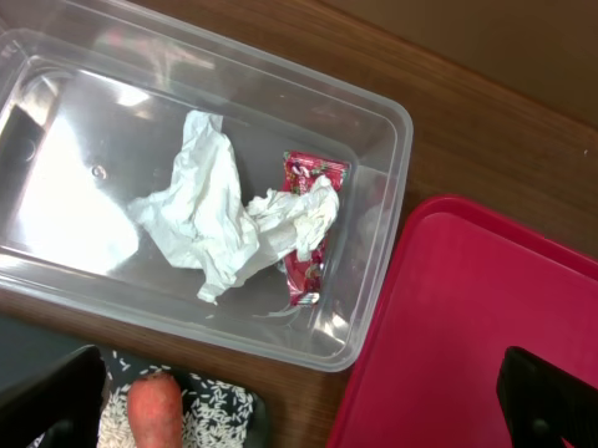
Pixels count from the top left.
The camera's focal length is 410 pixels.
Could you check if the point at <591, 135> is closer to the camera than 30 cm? No
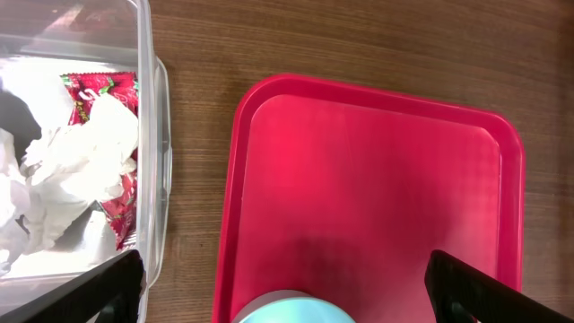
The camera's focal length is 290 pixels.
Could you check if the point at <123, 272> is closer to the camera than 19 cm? Yes
